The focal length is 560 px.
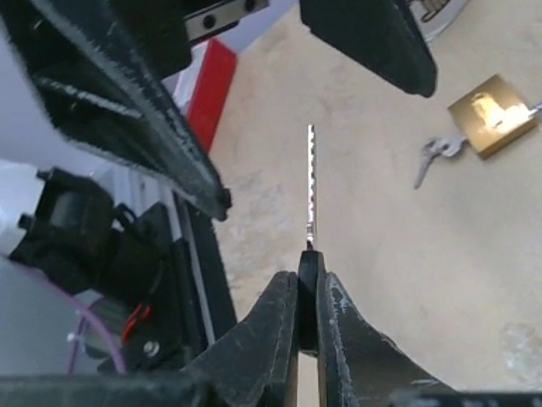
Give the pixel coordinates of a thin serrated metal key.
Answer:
(310, 185)

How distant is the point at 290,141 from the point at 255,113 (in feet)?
0.283

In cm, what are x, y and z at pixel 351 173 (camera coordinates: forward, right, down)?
(47.5, 7.0, -2.5)

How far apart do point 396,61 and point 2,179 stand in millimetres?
369

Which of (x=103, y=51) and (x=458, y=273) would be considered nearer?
(x=103, y=51)

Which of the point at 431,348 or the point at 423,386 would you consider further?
the point at 431,348

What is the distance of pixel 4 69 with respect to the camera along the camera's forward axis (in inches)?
27.60

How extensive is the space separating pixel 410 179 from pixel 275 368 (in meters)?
0.367

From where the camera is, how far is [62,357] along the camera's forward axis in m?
0.612

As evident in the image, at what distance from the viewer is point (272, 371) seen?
80mm

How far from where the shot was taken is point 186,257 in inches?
21.87

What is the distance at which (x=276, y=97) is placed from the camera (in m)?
0.610

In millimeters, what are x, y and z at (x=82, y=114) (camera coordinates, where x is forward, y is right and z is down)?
(193, -64, -30)

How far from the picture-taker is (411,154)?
0.441m

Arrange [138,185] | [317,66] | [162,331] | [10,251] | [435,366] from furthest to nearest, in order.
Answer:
[138,185]
[317,66]
[162,331]
[10,251]
[435,366]

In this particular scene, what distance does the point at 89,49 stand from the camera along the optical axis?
148 millimetres

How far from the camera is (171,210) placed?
62.1 cm

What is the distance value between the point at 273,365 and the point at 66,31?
4.17 inches
